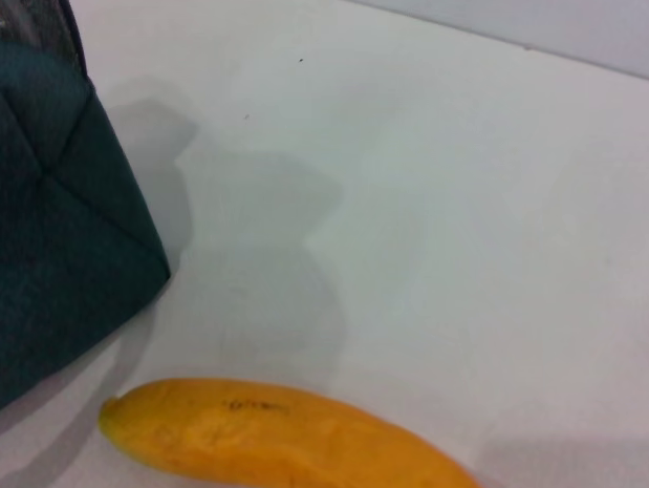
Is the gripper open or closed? The gripper's fingers can't be made out in this photo, so there's no telling.
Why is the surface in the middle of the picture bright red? It isn't red; it's whitish-grey.
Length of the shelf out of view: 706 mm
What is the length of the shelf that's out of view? The shelf is 706 mm long.
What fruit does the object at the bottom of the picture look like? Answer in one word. Banana
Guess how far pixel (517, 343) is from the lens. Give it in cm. 26.2cm
